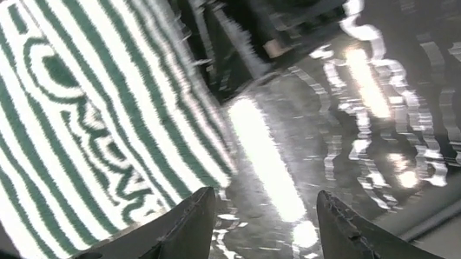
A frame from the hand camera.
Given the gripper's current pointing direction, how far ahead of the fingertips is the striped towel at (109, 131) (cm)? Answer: 11.5 cm
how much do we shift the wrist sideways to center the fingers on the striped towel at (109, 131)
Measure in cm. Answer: left 13.3 cm
